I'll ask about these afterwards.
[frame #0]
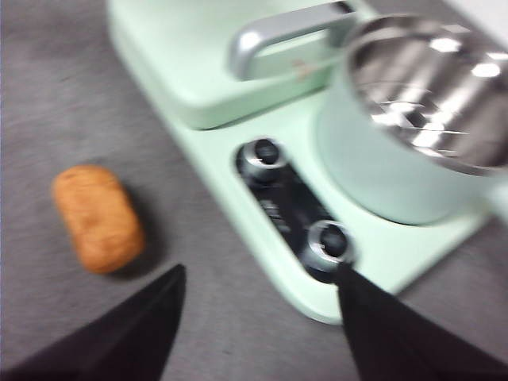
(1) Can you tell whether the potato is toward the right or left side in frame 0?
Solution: left
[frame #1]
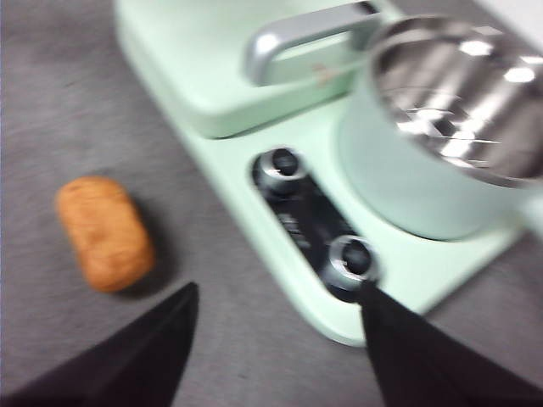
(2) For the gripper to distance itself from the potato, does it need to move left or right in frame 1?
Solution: right
